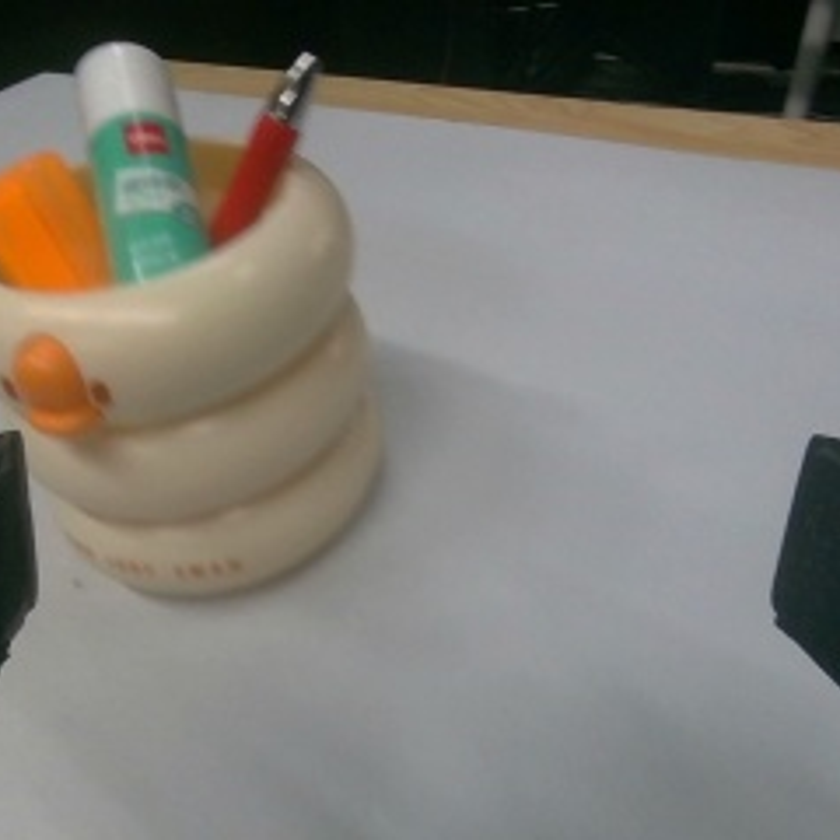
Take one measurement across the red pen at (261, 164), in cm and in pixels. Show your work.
Actual span ≈ 4.5 cm
Edges: (230, 234), (310, 55)
Span in pixels = √((310 − 230)² + (234 − 55)²) = 196 px
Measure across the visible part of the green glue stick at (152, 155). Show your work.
Actual span ≈ 2.4 cm
Edges: (92, 169), (188, 147)
Span in pixels = √((188 − 92)² + (169 − 147)²) = 98 px
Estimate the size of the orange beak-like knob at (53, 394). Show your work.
Actual span ≈ 2.1 cm
Edges: (26, 339), (73, 433)
Span in pixels = √((73 − 26)² + (433 − 339)²) = 105 px
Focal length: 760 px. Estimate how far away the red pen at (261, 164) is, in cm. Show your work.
Distance from the camera = focal length × actual span ÷ span in pixels = 760 × 4.5 ÷ 196 = 17.4 cm
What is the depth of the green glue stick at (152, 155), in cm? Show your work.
Distance from the camera = focal length × actual span ÷ span in pixels = 760 × 2.4 ÷ 98 = 18.6 cm
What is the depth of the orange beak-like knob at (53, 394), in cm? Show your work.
Distance from the camera = focal length × actual span ÷ span in pixels = 760 × 2.1 ÷ 105 = 15.2 cm
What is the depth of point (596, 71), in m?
1.991
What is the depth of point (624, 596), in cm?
19.7
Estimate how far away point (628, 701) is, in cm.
17.7
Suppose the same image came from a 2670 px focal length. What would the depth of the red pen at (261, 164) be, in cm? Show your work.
Distance from the camera = focal length × actual span ÷ span in pixels = 2670 × 4.5 ÷ 196 = 61.3 cm
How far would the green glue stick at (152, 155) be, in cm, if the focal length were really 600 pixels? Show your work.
Distance from the camera = focal length × actual span ÷ span in pixels = 600 × 2.4 ÷ 98 = 14.7 cm
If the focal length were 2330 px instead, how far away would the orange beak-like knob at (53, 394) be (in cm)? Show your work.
Distance from the camera = focal length × actual span ÷ span in pixels = 2330 × 2.1 ÷ 105 = 46.6 cm
